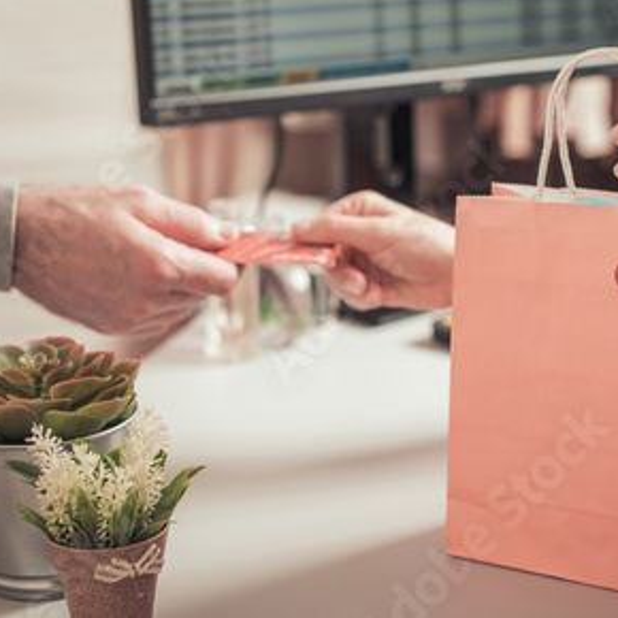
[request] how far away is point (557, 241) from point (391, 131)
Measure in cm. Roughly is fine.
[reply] Approximately 66 centimeters
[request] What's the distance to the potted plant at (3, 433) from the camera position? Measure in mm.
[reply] Approximately 871 millimeters
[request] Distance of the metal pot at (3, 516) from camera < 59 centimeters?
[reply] No
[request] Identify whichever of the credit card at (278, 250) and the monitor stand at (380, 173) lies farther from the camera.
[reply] The monitor stand
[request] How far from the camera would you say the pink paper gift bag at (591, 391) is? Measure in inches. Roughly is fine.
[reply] Approximately 35 inches
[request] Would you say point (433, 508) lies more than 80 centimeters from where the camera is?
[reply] Yes
